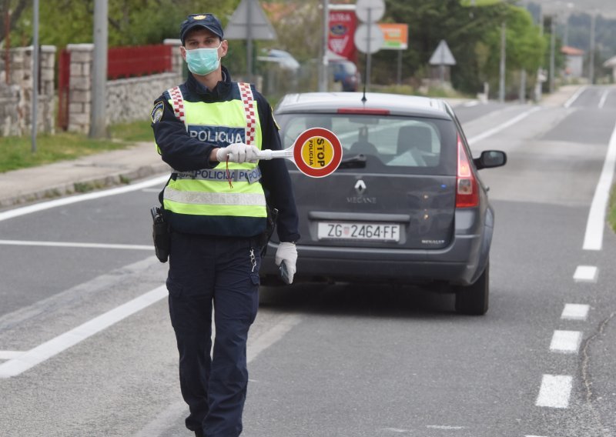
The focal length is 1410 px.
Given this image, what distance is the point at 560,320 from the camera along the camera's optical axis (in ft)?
30.3

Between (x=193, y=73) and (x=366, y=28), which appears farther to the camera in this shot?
(x=366, y=28)

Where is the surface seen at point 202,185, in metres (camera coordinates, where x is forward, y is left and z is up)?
(5.36, 0.40, 0.12)

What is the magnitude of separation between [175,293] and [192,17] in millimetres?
1066

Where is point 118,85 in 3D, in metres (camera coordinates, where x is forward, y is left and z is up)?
(29.59, 3.99, 2.79)

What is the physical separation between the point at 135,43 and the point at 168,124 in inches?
1290

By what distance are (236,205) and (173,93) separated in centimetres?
51

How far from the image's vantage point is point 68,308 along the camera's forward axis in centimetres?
919

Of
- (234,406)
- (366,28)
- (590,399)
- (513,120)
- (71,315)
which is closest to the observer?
(234,406)

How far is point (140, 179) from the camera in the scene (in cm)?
1986

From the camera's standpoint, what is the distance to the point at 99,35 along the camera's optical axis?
24156 millimetres

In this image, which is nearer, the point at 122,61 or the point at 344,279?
the point at 344,279

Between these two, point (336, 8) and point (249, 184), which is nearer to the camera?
point (249, 184)

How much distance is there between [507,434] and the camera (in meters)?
6.21

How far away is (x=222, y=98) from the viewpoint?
5387 millimetres

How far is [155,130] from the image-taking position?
5.38 m

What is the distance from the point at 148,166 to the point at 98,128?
4506mm

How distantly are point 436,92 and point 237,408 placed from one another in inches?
2680

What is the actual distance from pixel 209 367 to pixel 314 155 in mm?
1040

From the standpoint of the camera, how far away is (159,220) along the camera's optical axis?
17.8 feet

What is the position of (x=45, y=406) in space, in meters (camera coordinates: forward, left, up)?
(6.52, 1.22, -0.87)

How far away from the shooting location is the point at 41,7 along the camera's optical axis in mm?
38156

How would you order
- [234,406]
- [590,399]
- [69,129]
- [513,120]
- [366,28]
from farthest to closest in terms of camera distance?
[513,120] > [366,28] > [69,129] > [590,399] > [234,406]
